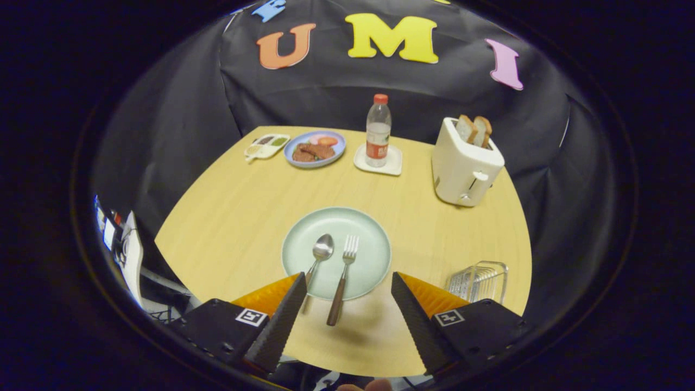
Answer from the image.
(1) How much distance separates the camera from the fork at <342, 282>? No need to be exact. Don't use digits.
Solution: Twenty-six centimetres.
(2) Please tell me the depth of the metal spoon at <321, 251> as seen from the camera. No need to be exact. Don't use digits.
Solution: Thirty-one centimetres.
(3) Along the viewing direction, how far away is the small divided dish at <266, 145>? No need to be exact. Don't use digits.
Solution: Fifty-six centimetres.
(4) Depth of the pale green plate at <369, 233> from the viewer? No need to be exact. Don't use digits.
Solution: Thirty-four centimetres.
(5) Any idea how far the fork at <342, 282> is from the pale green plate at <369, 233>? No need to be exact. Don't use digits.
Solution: Twelve centimetres.
